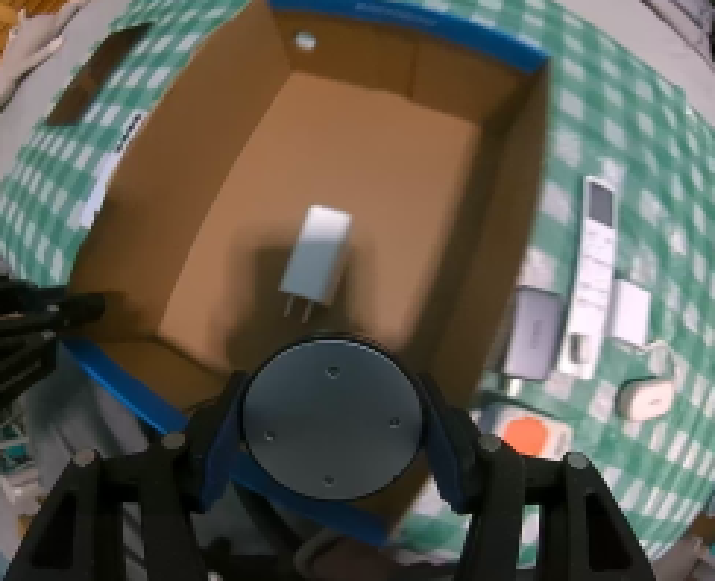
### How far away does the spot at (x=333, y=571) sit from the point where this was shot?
368 mm

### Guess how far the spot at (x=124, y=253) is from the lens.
175 mm

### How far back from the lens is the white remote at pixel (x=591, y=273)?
222 mm

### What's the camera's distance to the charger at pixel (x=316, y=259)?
196 mm

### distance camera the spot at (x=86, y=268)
146 mm

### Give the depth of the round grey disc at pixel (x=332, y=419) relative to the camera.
95 mm

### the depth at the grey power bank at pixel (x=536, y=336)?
200 mm

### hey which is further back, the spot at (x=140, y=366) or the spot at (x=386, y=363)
The spot at (x=140, y=366)

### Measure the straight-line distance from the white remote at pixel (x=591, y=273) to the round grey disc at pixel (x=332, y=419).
250 mm

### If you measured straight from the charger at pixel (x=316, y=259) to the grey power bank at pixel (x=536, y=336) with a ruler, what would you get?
159 mm

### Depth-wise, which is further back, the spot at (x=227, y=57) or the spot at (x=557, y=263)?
The spot at (x=557, y=263)

